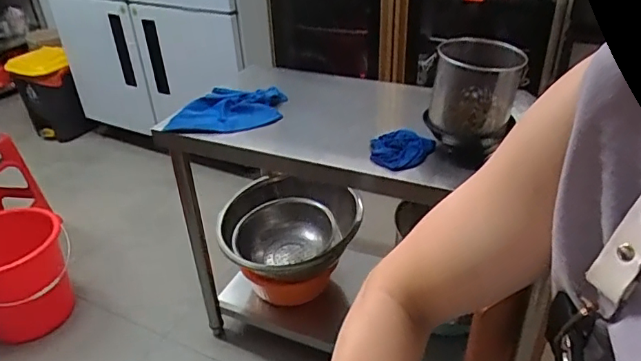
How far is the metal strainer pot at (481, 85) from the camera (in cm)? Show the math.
Endpoints: (473, 37), (473, 143)
Real size ≈ 22.8 cm
Size in the image = 143 - 37 = 106 px
Focal length ≈ 500 px
Distance from the camera = focal length × real size / size in the image = 500 × 22.8 / 106 = 107.5 cm
